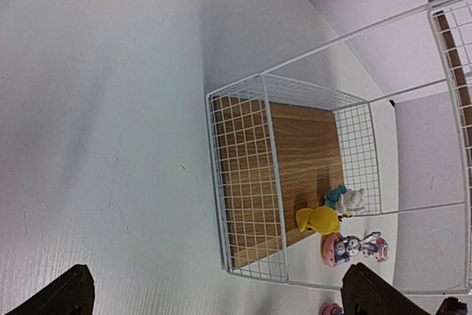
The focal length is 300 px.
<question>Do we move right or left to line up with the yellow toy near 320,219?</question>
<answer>For the yellow toy near 320,219, it's right.</answer>
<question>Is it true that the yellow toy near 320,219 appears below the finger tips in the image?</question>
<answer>No.</answer>
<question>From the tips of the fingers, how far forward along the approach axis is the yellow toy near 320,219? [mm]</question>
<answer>That'd be 212mm.</answer>
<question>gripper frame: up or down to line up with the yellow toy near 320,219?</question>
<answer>Go down.</answer>
